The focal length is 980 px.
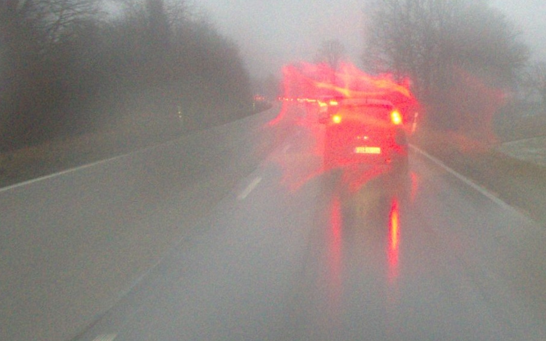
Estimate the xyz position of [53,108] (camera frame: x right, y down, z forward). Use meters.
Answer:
(-7.88, -2.16, 36.12)

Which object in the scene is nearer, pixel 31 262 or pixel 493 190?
pixel 31 262

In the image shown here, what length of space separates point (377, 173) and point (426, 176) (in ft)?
2.97

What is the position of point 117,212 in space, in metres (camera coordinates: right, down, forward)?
(-1.96, 0.50, 12.75)

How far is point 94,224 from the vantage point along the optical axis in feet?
38.5

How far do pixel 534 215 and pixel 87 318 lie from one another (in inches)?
310

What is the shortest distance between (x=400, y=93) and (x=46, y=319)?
472 inches

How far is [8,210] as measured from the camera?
13.1 metres

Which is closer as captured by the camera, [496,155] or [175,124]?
[496,155]

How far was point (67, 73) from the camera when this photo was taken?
40430 mm

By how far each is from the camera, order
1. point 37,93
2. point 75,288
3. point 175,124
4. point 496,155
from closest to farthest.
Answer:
point 75,288 → point 496,155 → point 37,93 → point 175,124

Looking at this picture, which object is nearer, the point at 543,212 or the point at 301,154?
the point at 543,212

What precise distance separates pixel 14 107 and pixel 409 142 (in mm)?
15914

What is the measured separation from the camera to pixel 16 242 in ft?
33.3

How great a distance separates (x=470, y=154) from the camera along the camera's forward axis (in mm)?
25010

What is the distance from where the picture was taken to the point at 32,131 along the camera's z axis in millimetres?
33761

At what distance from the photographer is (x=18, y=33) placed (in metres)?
35.0

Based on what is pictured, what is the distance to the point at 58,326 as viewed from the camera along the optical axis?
267 inches

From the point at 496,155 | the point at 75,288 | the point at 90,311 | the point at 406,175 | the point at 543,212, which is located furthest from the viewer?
the point at 496,155

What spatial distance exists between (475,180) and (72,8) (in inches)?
1077

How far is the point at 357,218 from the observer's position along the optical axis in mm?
18115

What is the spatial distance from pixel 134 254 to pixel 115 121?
32.4 m

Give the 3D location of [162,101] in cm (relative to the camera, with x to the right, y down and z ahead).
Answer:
(-444, -270, 3993)
